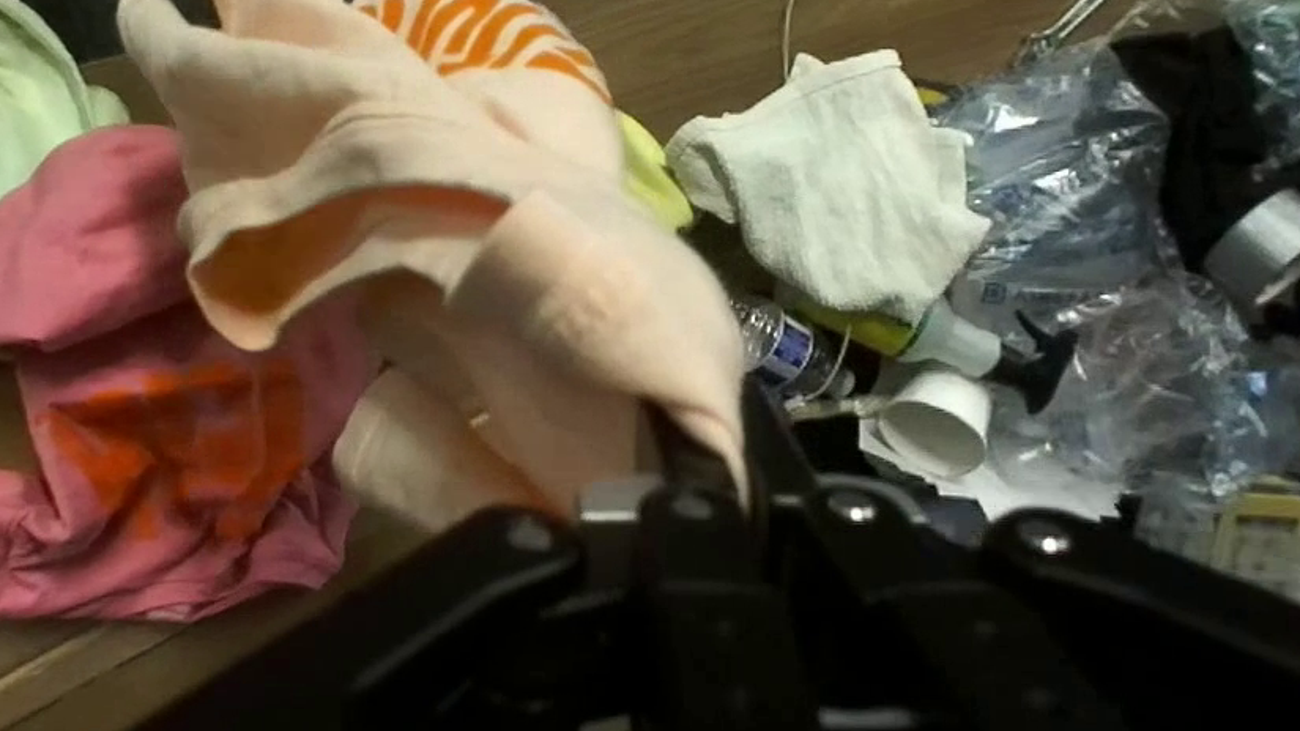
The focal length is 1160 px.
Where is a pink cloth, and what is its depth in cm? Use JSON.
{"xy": [180, 515], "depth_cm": 64.6}
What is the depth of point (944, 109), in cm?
99.7
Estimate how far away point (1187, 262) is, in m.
0.99
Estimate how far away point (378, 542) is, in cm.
68.8
